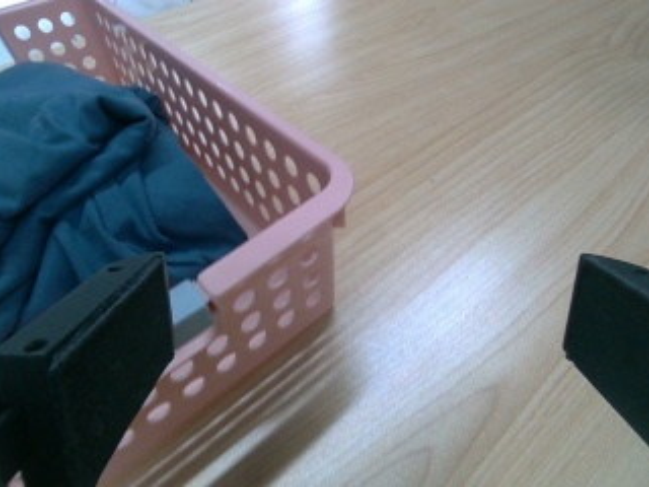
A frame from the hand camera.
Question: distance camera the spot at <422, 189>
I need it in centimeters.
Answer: 26 centimeters

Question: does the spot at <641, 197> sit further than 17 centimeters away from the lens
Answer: Yes

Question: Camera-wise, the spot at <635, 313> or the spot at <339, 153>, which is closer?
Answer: The spot at <635, 313>

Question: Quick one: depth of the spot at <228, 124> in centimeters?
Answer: 21 centimeters

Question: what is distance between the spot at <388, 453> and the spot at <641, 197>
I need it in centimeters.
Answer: 21 centimeters

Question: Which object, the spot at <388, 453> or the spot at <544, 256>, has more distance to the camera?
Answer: The spot at <544, 256>

